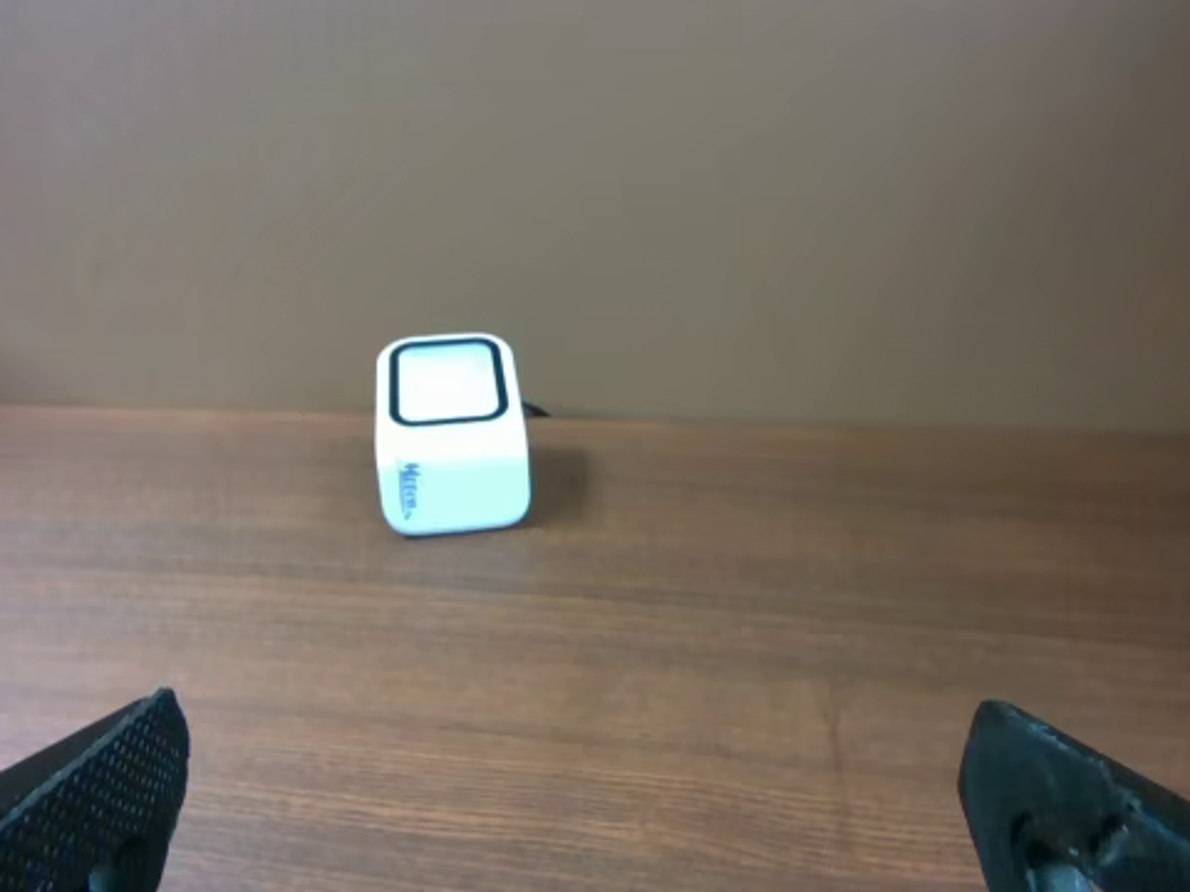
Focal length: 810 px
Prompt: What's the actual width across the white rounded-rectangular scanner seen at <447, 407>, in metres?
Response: 0.090m

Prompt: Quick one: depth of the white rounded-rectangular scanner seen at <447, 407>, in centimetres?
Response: 49.7cm

